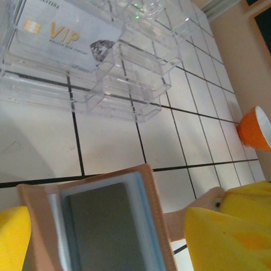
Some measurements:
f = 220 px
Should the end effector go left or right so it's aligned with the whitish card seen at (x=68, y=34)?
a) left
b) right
a
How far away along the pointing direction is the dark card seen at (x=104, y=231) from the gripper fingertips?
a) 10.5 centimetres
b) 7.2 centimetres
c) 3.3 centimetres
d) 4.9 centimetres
d
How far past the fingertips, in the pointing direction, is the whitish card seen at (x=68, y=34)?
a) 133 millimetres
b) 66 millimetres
a
